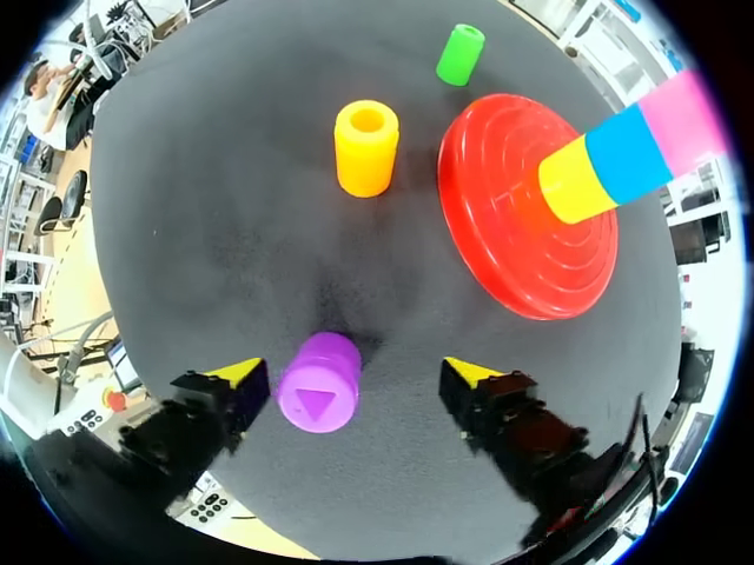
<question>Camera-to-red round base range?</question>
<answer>It's about 11.5 cm away.</answer>
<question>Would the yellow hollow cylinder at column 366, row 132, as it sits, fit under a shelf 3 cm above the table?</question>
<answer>Nope.</answer>
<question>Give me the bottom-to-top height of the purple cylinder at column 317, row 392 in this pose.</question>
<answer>It stands 5.4 cm high.</answer>
